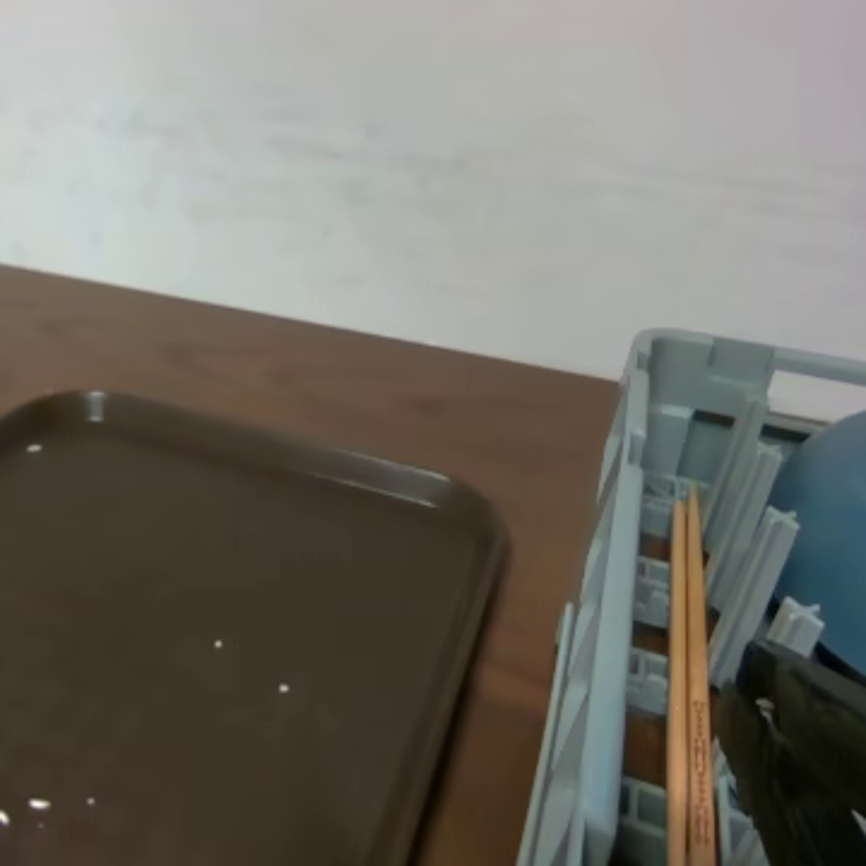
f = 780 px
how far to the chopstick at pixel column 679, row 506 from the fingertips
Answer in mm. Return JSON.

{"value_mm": 373}

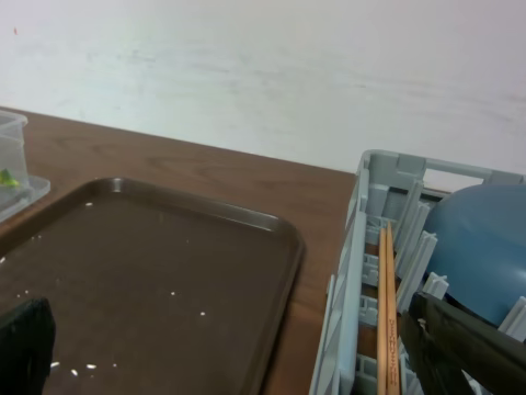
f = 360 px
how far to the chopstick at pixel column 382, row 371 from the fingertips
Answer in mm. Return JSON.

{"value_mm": 220}

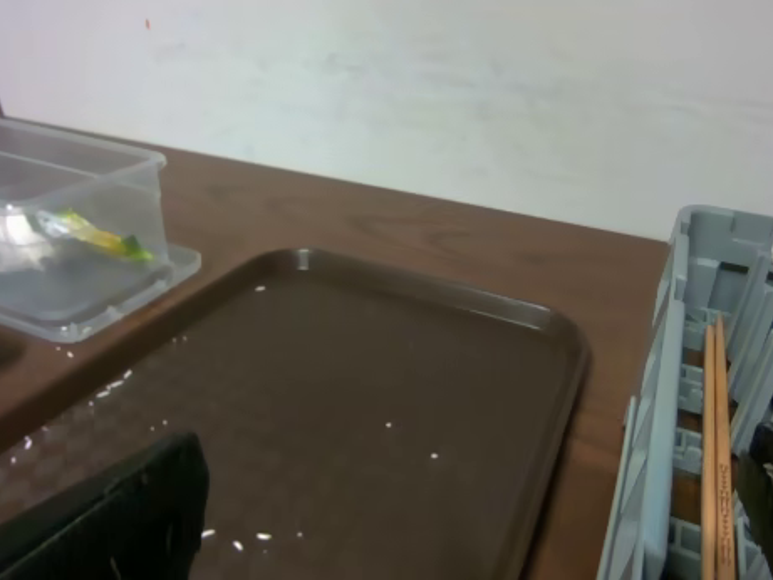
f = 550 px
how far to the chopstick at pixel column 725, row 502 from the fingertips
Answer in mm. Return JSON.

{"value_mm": 241}

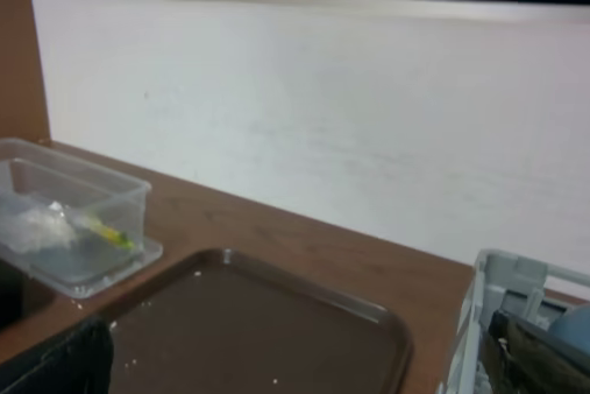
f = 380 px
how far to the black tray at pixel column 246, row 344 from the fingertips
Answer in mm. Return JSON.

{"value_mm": 317}

